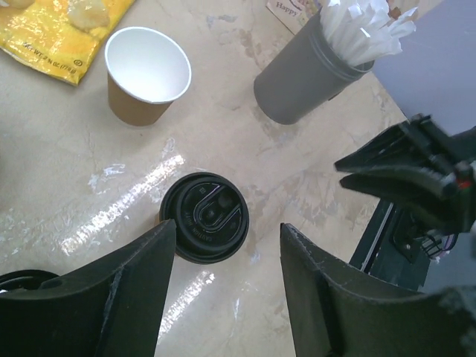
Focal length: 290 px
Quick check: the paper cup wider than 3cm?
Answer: yes
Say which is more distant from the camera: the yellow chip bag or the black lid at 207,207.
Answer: Depth comparison of the yellow chip bag and the black lid at 207,207: the farther is the yellow chip bag.
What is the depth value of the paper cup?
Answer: From the lens, the paper cup is about 30.8cm away.
